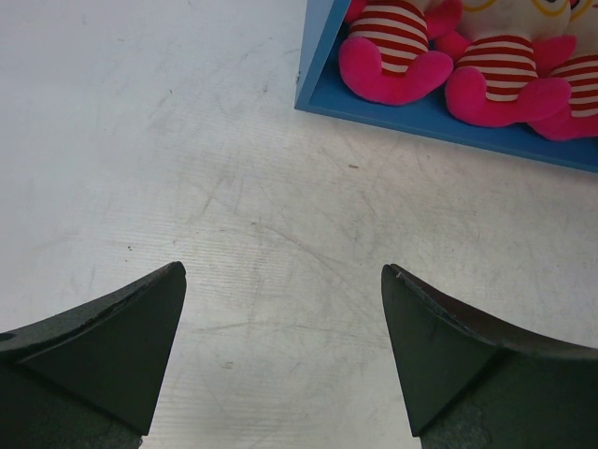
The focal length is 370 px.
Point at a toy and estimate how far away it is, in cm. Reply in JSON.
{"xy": [387, 61], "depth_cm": 34.7}
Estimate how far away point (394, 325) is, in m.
0.132
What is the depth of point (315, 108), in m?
0.384
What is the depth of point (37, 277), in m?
0.309
